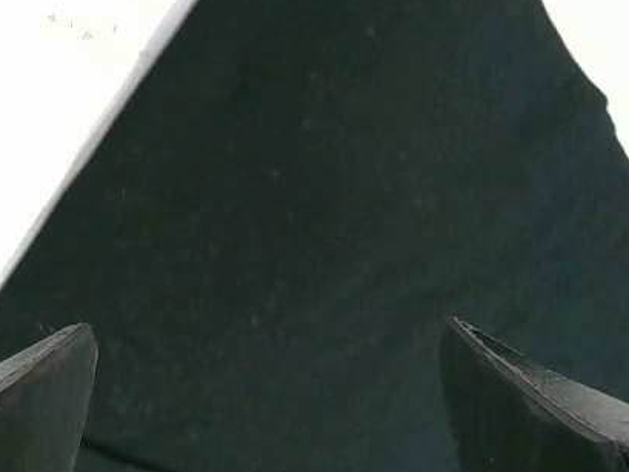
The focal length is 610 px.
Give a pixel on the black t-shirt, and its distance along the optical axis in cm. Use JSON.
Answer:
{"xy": [352, 277], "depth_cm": 25.8}

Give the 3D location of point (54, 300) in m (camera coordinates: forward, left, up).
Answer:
(0.198, 0.089, -0.022)

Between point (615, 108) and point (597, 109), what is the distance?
0.043ft

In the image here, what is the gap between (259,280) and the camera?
236 mm

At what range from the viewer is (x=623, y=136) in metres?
0.305

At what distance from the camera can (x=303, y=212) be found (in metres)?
0.234

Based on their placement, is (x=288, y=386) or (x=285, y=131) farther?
(x=288, y=386)

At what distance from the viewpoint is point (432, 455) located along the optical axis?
0.335 m

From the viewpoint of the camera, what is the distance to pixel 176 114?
0.195 metres

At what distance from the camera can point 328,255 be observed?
24.8cm

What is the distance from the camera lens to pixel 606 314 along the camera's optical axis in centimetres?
35.9

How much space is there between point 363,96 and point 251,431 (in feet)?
0.495

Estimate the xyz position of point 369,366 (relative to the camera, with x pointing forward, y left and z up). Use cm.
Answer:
(28.4, -2.6, -6.2)

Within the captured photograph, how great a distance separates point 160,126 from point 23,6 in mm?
52

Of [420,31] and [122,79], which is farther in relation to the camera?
[420,31]

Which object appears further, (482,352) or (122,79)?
(122,79)

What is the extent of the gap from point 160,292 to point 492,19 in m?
0.164

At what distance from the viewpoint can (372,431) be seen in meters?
0.303
